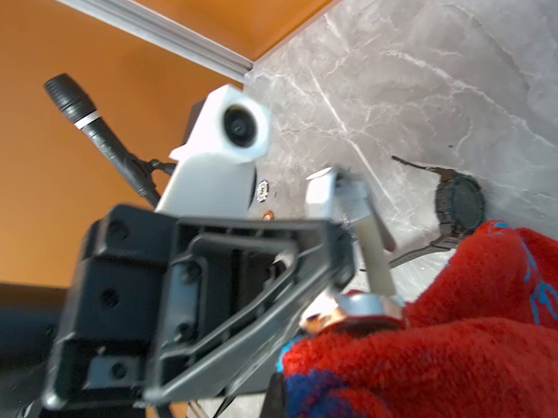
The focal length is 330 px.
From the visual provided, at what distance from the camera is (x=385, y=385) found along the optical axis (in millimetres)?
80

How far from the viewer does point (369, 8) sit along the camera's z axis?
0.457 meters

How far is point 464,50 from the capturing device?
12.39 inches

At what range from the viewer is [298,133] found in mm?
564

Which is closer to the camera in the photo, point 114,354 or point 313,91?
point 114,354

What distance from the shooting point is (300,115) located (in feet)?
1.869

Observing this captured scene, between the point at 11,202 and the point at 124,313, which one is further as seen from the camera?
the point at 11,202

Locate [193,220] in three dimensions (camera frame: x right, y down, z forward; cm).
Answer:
(-3.5, 0.4, 14.6)

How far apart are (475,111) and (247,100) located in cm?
23.7

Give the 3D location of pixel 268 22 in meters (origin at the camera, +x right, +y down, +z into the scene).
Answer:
(-0.015, -0.352, 0.677)

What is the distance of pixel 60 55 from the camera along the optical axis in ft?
2.195

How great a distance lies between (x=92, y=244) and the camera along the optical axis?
13.9 cm

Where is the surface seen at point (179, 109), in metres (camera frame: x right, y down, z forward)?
(-0.214, -0.207, 0.774)

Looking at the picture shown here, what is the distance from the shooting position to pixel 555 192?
227mm

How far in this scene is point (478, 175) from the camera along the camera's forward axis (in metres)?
0.282

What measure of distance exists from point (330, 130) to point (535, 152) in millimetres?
284

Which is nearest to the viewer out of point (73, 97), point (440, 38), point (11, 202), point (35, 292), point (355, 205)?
point (355, 205)

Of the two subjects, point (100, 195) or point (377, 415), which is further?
point (100, 195)

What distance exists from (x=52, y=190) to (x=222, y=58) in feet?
1.419

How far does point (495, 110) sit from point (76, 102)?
0.557 m

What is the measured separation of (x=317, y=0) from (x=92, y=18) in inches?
17.20

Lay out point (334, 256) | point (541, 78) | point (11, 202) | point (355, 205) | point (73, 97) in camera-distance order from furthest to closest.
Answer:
point (11, 202)
point (73, 97)
point (541, 78)
point (355, 205)
point (334, 256)

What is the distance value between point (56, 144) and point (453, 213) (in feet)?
2.261
